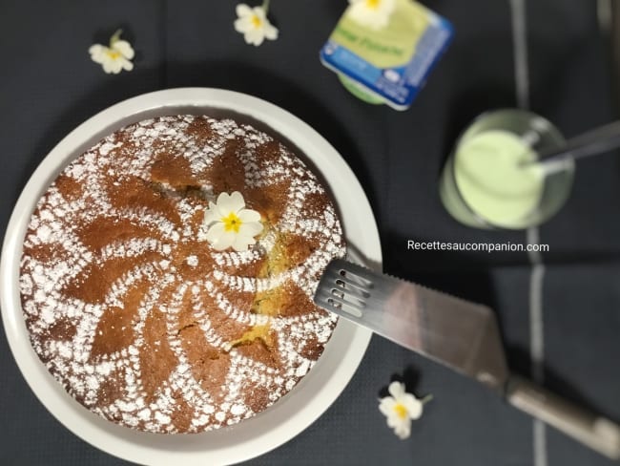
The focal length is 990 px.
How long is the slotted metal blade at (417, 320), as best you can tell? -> roughly 129 mm
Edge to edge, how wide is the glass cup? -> roughly 78 mm
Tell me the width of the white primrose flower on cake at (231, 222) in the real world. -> roughly 38 mm
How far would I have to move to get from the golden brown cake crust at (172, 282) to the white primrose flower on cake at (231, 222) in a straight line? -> roughly 53 mm
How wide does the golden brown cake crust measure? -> roughly 211 mm
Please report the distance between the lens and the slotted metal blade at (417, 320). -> roughly 637 mm
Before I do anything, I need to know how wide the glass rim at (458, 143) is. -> roughly 78 mm
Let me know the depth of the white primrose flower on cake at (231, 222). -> roughly 614 mm
